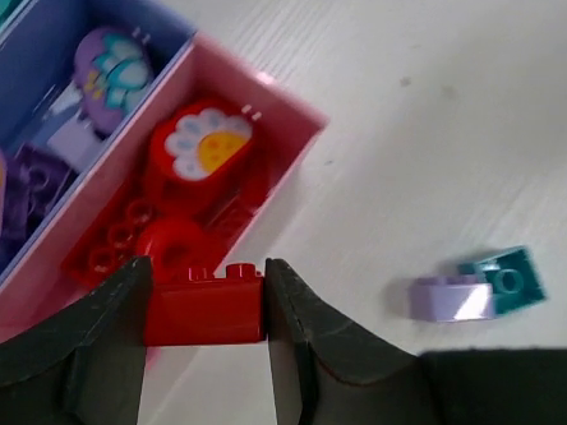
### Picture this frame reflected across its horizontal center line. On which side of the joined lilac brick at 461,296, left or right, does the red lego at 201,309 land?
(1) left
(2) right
1

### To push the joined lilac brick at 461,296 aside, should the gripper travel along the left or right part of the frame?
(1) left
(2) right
2

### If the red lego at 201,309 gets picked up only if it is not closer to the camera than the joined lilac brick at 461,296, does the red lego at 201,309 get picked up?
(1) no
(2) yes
1

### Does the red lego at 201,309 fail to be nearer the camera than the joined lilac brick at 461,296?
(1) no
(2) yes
1

